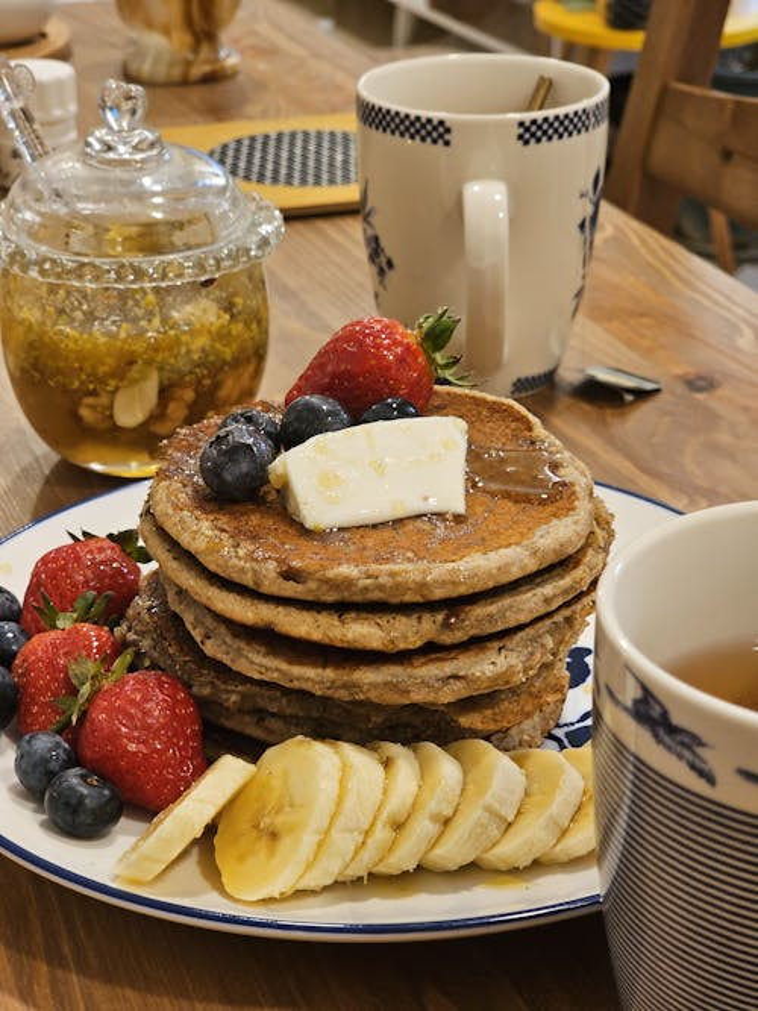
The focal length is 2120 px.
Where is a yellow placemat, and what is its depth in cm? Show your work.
Pixel: (284, 158)
Edges: (161, 129), (355, 175)
Apparent size = √((355 − 161)² + (175 − 129)²) = 199 px
Real size ≈ 8.9 cm
Depth = focal length × real size ÷ apparent size = 2120 × 8.9 ÷ 199 = 94.8 cm
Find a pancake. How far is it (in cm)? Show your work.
Pixel: (385, 617)
Edges: (172, 581), (599, 572)
Apparent size = √((599 − 172)² + (581 − 572)²) = 427 px
Real size ≈ 10.4 cm
Depth = focal length × real size ÷ apparent size = 2120 × 10.4 ÷ 427 = 51.6 cm
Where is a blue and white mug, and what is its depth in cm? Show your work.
Pixel: (482, 202)
Edges: (461, 53), (513, 393)
Apparent size = √((513 − 461)² + (393 − 53)²) = 344 px
Real size ≈ 11.5 cm
Depth = focal length × real size ÷ apparent size = 2120 × 11.5 ÷ 344 = 70.9 cm
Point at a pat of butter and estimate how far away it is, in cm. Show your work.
Pixel: (375, 473)
Edges: (275, 487), (464, 458)
Apparent size = √((464 − 275)² + (487 − 458)²) = 191 px
Real size ≈ 4.9 cm
Depth = focal length × real size ÷ apparent size = 2120 × 4.9 ÷ 191 = 54.4 cm
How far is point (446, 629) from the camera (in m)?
0.51
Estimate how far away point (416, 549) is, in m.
0.52
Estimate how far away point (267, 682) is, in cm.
52.6
